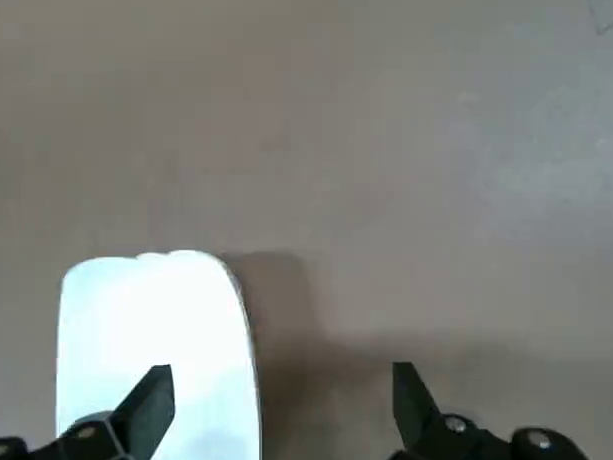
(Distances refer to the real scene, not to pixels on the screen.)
I'd like to know the distance between the spot at pixel (304, 148) and the spot at pixel (191, 275). Answer in a sentence. The vector from the spot at pixel (304, 148) to the spot at pixel (191, 275) has a length of 91 millimeters.
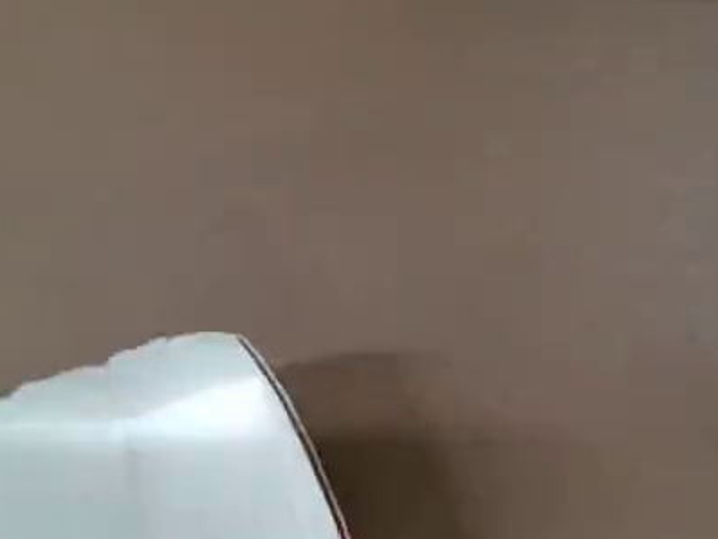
I'd like to know the distance between the spot at pixel (392, 365) and the spot at pixel (26, 361). Answer in a sentence. The vector from the spot at pixel (392, 365) to the spot at pixel (26, 361) has a length of 113 millimeters.
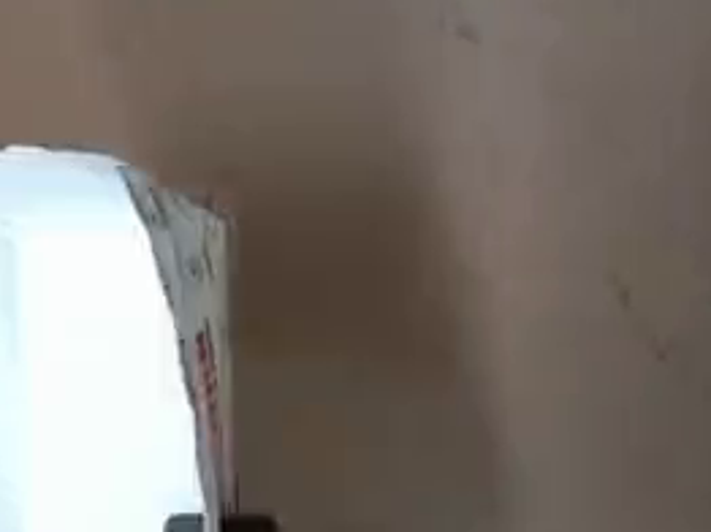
I'd like to know the distance between the spot at pixel (58, 473) and the spot at pixel (443, 362). Answer in a sentence. The vector from the spot at pixel (58, 473) to the spot at pixel (443, 362) has a length of 102 millimeters.
